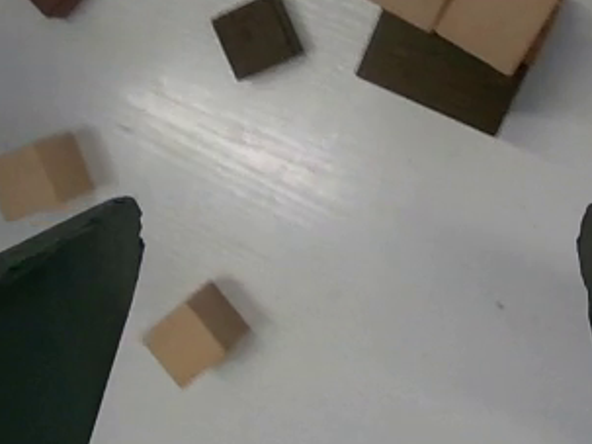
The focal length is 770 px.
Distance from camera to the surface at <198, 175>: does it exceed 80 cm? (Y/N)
N
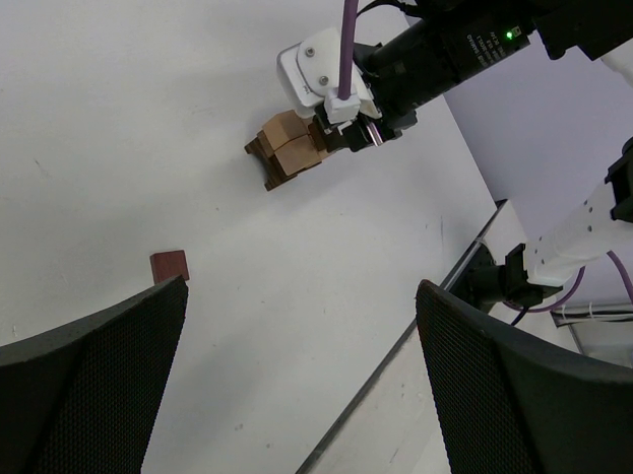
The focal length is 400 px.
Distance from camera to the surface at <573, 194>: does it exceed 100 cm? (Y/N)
N
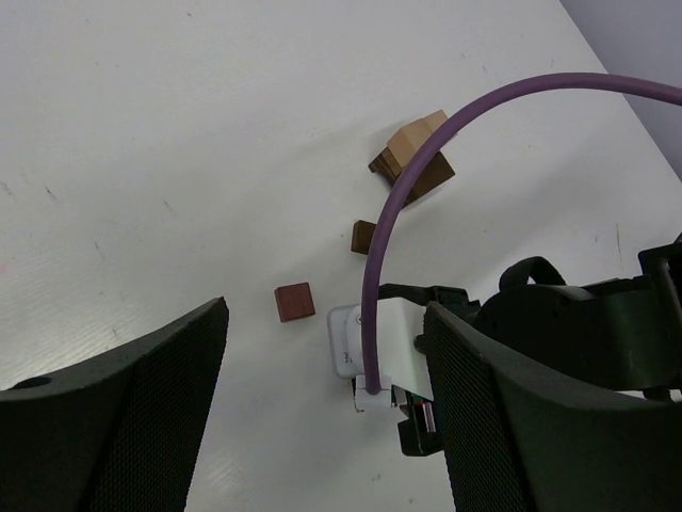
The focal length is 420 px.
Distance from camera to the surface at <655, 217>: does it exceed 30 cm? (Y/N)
Y
